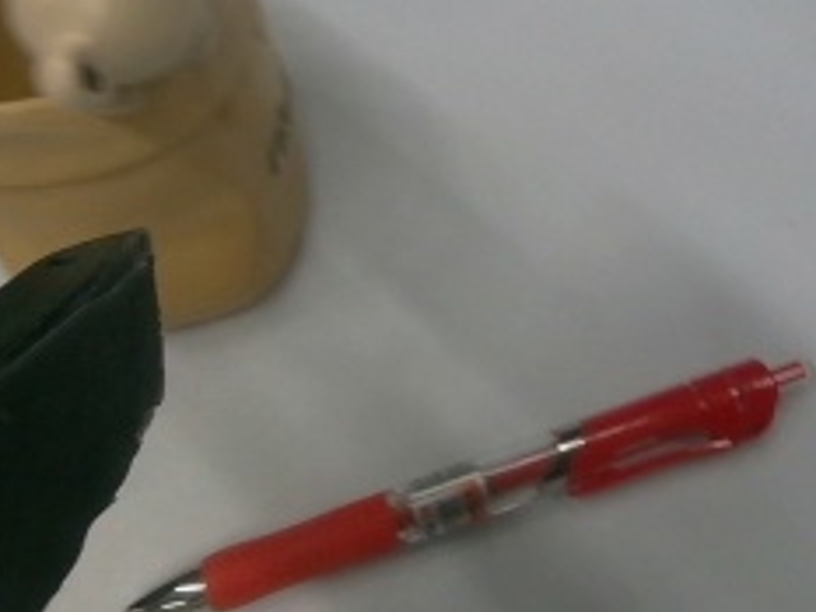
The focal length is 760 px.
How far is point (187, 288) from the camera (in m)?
0.16
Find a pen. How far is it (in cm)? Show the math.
Location: (688, 424)
Edge pixels: (458, 467), (478, 523)
Apparent size = √((478 − 458)² + (523 − 467)²) = 59 px
Real size ≈ 1.2 cm
Depth = focal length × real size / apparent size = 760 × 1.2 / 59 = 15.5 cm
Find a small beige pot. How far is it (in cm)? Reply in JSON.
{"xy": [183, 169], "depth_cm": 14.1}
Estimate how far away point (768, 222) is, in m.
0.20
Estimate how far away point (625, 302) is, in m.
0.18
